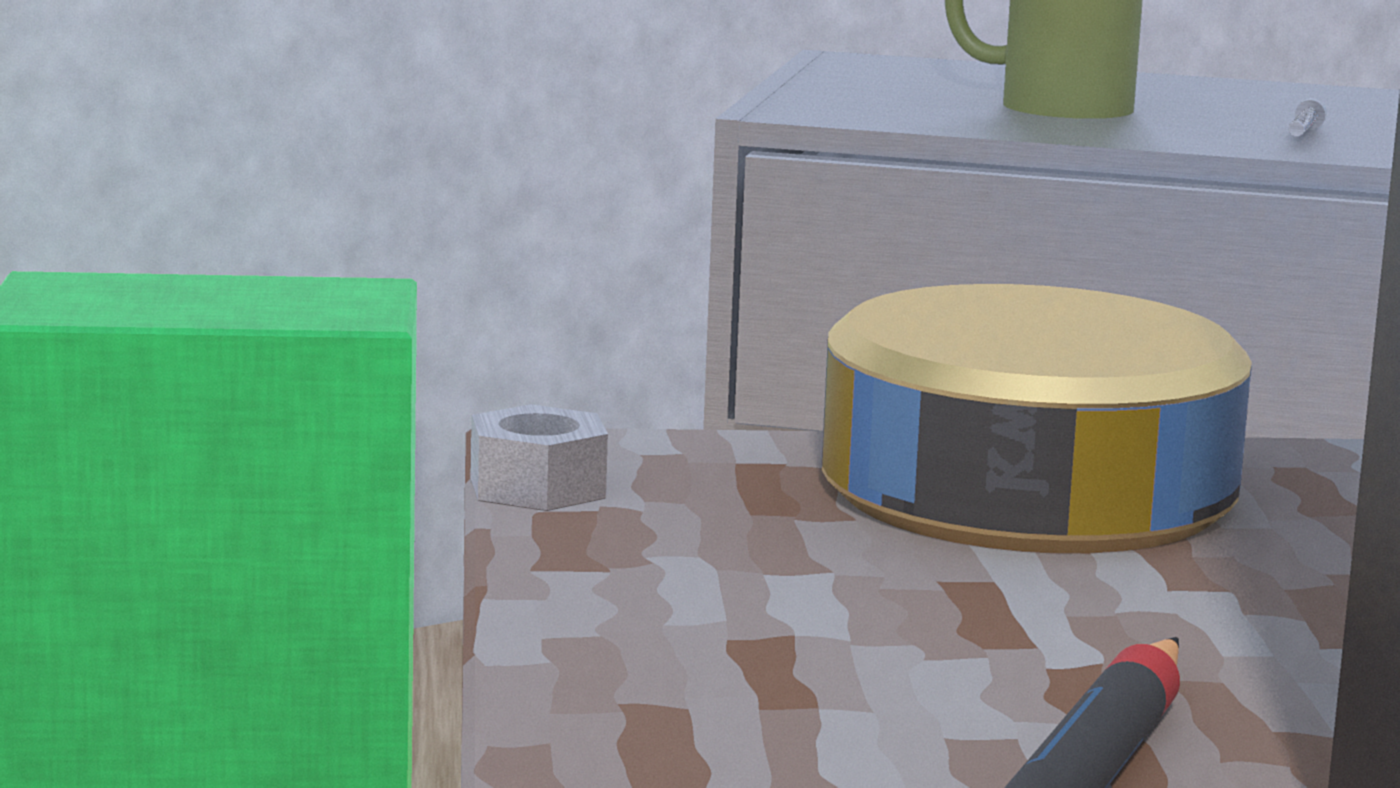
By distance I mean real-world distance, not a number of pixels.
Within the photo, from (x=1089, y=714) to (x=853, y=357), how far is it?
0.14m

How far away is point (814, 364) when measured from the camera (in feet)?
4.59

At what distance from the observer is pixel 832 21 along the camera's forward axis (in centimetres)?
299.9

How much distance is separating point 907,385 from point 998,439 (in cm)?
2.1

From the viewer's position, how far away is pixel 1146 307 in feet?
1.94

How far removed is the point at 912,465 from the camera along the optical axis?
1.788ft

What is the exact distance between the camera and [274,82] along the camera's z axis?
266.4 centimetres

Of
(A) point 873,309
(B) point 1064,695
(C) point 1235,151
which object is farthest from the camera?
(C) point 1235,151

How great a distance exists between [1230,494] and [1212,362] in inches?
1.11

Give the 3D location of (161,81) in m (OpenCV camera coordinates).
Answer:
(-0.494, -0.286, 2.602)

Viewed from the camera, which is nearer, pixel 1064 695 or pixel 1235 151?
pixel 1064 695

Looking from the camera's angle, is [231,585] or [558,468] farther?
[231,585]

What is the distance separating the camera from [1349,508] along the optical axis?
580mm

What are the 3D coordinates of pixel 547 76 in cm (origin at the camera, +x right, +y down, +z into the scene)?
(-15.2, -31.6, 282.4)

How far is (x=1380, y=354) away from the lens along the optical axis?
39.3 centimetres

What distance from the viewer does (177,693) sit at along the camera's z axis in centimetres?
214.3

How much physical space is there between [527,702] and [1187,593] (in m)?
0.14
